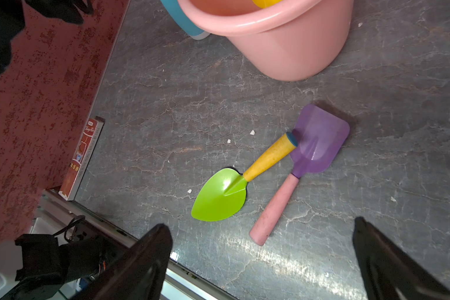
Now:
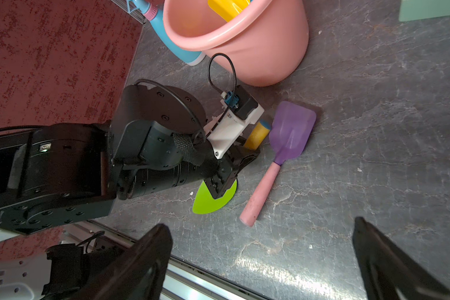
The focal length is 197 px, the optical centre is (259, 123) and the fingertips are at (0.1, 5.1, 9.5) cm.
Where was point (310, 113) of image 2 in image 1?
[342, 124]
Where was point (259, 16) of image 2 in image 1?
[307, 11]
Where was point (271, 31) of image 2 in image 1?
[313, 25]
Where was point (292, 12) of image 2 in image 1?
[340, 6]
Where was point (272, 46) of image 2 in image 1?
[309, 40]
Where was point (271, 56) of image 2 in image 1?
[303, 51]
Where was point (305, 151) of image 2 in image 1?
[330, 167]
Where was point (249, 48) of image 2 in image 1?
[282, 40]
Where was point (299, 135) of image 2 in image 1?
[324, 147]
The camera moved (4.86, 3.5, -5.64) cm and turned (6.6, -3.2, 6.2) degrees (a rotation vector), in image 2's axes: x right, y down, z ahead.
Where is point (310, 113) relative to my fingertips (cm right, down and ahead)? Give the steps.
Match in image 1: (342, 124)
Lens distortion: small
Without the rotation = (342, 124) rotated by (-6.6, 3.2, -6.2) degrees = (357, 137)
Disparity in x = 357 - 310 = 47 px
Pixels from centre = 357 - 259 = 98 px
Depth = (focal length × move right - pixels from centre × move ahead) / disparity = (197 × 4.86 - 98 × (-5.64)) / 47 = (957.42 - (-552.72)) / 47 = 1510.14 / 47 = 32.1 cm
Right of the camera ≈ 8.4 cm
Down from the camera ≈ -1.5 cm
Offset = (right, down, depth) - fingertips = (8.4, -1.5, 32.1) - (0.1, 5.1, 9.5) = (8.3, -6.6, 22.6) cm
Between the fingers? no
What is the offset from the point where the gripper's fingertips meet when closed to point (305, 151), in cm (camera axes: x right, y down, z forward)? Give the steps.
Match in image 1: (330, 167)
Lens distortion: small
Without the rotation = (330, 167) rotated by (-6.6, 3.2, -6.2) degrees = (351, 184)
Disparity in x = 351 - 305 = 46 px
Pixels from centre = 351 - 259 = 92 px
Depth = (focal length × move right - pixels from centre × move ahead) / disparity = (197 × 4.86 - 92 × (-5.64)) / 46 = (957.42 - (-518.88)) / 46 = 1476.3 / 46 = 32.1 cm
Right of the camera ≈ 7.5 cm
Down from the camera ≈ 4.4 cm
Offset = (right, down, depth) - fingertips = (7.5, 4.4, 32.1) - (0.1, 5.1, 9.5) = (7.4, -0.7, 22.6) cm
Between the fingers? no
